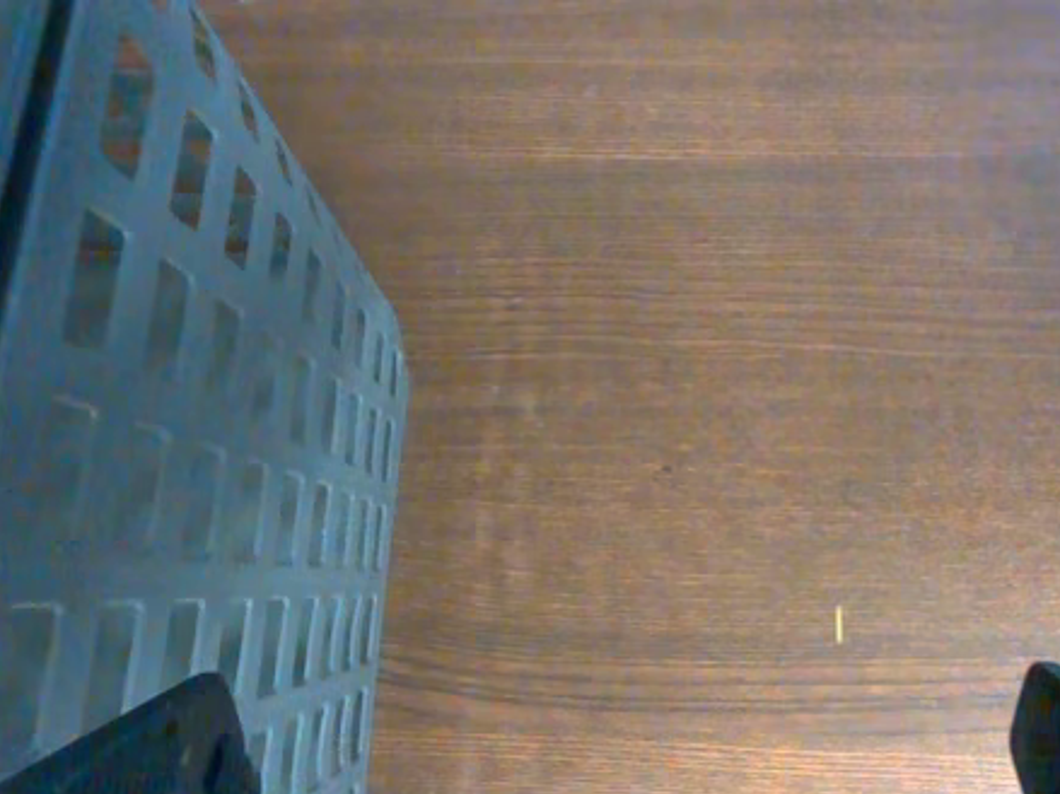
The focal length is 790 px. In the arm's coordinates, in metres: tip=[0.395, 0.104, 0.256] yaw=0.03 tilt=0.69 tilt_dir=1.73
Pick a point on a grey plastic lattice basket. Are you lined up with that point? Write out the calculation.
Grey plastic lattice basket: at (165, 556)
Going straight down, the gripper lands at: (691, 647)
Offset right in the image ≈ -0.108 m
Offset up in the image ≈ 0.023 m
Image right, in the arm's axes = (cos(yaw), sin(yaw)) = (cos(0.03), sin(0.03)) = (1.000, 0.030)
Image up, in the arm's axes = (-sin(yaw), cos(yaw)) = (-0.030, 1.000)
Move = offset right × image right + offset up × image up = -0.108 × (1.000, 0.030) + 0.023 × (-0.030, 1.000) = (-0.109, 0.020) m
New position = tip + move = (0.395, 0.104) + (-0.109, 0.020) = (0.286, 0.124) m
Length of the move = √((-0.109)² + 0.020²) = 0.111 m
Lined up (within 0.02 m)? 0.111 ≥ 0.02, so no
